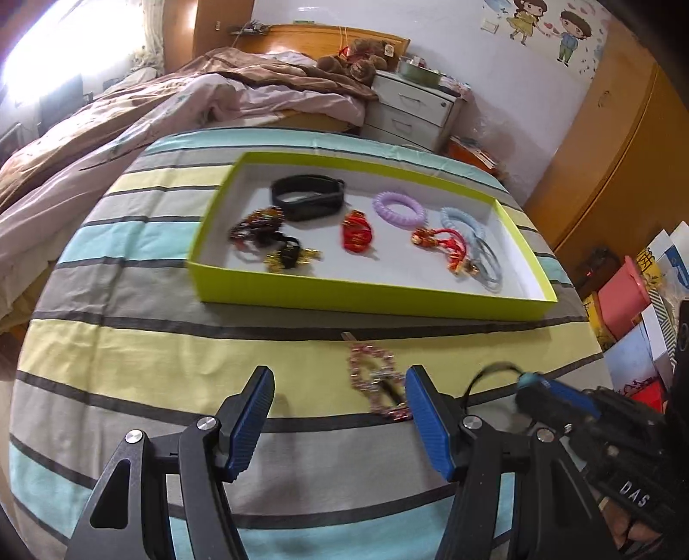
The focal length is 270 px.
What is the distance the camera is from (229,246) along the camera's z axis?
6.90 inches

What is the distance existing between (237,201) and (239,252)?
2.40 inches

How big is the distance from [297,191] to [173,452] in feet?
0.73

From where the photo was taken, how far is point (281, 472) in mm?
105

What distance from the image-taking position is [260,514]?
9.0 centimetres

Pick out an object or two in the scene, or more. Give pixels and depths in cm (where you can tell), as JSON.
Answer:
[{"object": "pink beaded bracelet", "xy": [377, 381]}, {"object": "lime-green tray", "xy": [370, 298], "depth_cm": 15.0}, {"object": "striped bedspread", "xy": [172, 353], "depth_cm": 12.4}, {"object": "brown quilt", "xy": [129, 120]}]

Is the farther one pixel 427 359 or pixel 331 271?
pixel 331 271

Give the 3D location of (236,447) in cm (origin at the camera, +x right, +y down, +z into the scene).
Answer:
(-3.2, 4.5, 6.7)

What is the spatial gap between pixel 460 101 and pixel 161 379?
1.51 meters

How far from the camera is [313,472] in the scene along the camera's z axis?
0.356 feet

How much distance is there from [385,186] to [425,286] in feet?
0.39

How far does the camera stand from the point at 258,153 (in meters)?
0.21

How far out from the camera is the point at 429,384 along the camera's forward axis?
0.323ft

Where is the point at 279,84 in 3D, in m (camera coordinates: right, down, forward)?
(-0.231, -0.808, 0.720)

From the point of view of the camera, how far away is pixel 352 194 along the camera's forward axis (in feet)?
0.78

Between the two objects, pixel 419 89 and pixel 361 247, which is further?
pixel 419 89

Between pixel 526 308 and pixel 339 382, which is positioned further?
pixel 526 308

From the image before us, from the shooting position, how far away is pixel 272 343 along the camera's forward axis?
143 mm
